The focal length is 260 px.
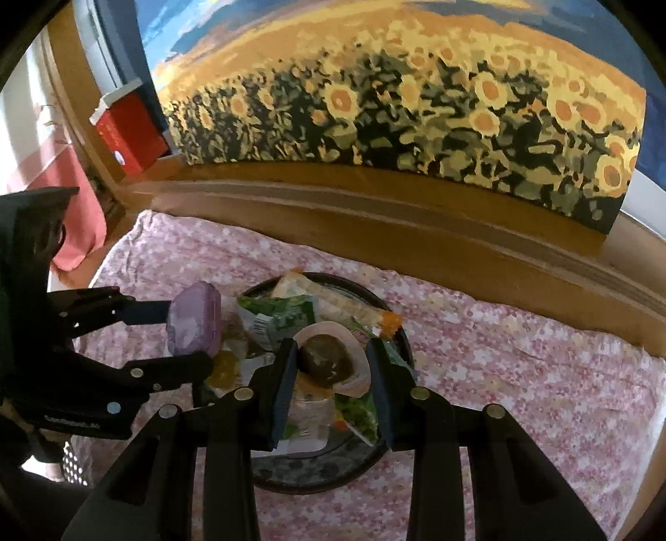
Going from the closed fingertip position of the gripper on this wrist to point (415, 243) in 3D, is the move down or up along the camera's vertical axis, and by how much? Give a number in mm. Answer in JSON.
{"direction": "up", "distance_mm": 61}

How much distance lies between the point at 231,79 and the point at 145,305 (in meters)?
0.214

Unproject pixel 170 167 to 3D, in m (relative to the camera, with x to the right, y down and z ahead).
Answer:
(-0.290, -0.196, 0.353)

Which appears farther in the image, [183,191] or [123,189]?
[123,189]

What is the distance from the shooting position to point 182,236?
1.021 feet

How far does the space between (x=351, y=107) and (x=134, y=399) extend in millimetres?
224

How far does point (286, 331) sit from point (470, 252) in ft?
0.414

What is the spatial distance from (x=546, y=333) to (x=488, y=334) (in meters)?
0.049

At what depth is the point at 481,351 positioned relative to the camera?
0.154 meters

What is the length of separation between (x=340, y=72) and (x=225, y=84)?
12.6cm

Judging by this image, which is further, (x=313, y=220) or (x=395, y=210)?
(x=313, y=220)

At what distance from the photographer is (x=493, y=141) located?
4.83 inches

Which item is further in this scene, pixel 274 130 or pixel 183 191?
pixel 183 191

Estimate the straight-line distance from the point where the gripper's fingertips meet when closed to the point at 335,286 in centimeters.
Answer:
8.3

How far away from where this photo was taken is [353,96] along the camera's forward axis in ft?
0.485

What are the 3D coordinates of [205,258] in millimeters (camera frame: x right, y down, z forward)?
(-153, -25, 276)

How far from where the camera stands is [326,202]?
188mm

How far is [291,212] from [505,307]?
18.7 cm

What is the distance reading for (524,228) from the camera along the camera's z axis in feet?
0.424

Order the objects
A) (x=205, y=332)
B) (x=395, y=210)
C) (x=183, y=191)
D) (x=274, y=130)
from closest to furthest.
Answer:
(x=205, y=332)
(x=395, y=210)
(x=274, y=130)
(x=183, y=191)

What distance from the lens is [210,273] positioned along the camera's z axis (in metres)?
0.263

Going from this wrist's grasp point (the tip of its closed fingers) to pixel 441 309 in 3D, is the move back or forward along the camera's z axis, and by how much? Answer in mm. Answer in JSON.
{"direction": "forward", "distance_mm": 46}

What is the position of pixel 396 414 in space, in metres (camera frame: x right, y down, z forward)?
(0.020, 0.043, 0.072)

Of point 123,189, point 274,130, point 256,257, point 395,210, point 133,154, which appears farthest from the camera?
point 123,189

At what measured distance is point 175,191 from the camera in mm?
292

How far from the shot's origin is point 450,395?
151mm

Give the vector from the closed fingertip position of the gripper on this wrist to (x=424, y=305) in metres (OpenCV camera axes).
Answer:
(0.066, -0.017, 0.051)
